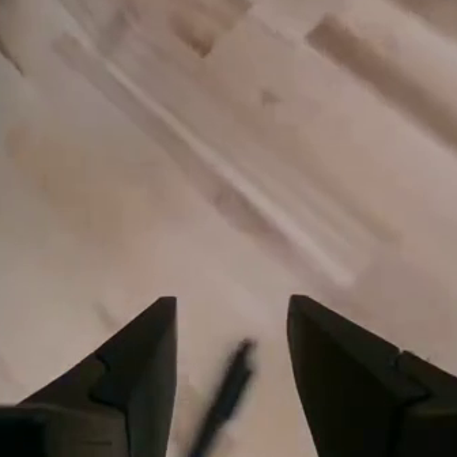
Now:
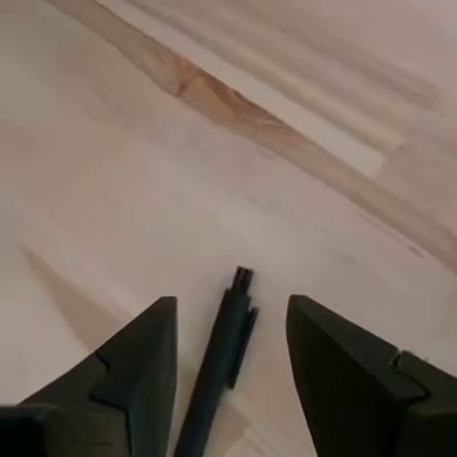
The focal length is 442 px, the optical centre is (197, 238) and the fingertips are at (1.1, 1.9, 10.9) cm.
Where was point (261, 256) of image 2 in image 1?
[261, 331]
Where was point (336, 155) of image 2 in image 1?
[321, 267]
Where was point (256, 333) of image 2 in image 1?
[253, 384]
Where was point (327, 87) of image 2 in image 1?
[321, 216]
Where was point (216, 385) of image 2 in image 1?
[220, 419]
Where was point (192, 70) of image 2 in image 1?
[229, 188]
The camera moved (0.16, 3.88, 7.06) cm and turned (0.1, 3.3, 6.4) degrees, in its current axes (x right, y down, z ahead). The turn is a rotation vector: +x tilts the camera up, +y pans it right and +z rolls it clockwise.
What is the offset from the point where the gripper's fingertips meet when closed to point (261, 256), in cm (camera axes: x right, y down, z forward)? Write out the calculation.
In image 1: (261, 331)
Lens distortion: small
Without the rotation = (261, 331) rotated by (-0.1, -3.3, -6.4) degrees = (245, 325)
Disparity in y = 325 - 256 = 69 px
Pixels from centre = 325 - 238 = 87 px
Depth = (focal length * move down - pixels from centre * move ahead) / disparity = (442 * 3.88 - 87 * 7.06) / 69 = (1714.96 - 614.22) / 69 = 1100.74 / 69 = 16.0 cm
Right of the camera = (x - centre x) * depth / focal length = (261 - 197) * 16.0 / 442 = 2.3 cm
Down from the camera = (y - centre y) * depth / focal length = (256 - 238) * 16.0 / 442 = 0.7 cm
From the fingertips = (right, down, depth) - fingertips = (2.3, 0.7, 16.0) - (1.1, 1.9, 10.9) = (1.2, -1.2, 5.1) cm
Between the fingers? no
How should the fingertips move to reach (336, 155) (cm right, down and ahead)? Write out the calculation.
In image 1: (321, 267)
Lens distortion: small
Without the rotation = (321, 267) rotated by (-0.1, -3.3, -6.4) degrees = (296, 255)
Disparity in y = 255 - 155 = 100 px
Pixels from centre = 255 - 238 = 17 px
Depth = (focal length * move down - pixels from centre * move ahead) / disparity = (442 * 3.88 - 17 * 7.06) / 100 = (1714.96 - 120.02) / 100 = 1594.94 / 100 = 15.9 cm
Right of the camera = (x - centre x) * depth / focal length = (336 - 197) * 15.9 / 442 = 5.0 cm
Down from the camera = (y - centre y) * depth / focal length = (155 - 238) * 15.9 / 442 = -3.0 cm
From the fingertips = (right, down, depth) - fingertips = (5.0, -3.0, 15.9) - (1.1, 1.9, 10.9) = (3.9, -4.9, 5.0) cm
Between the fingers? no
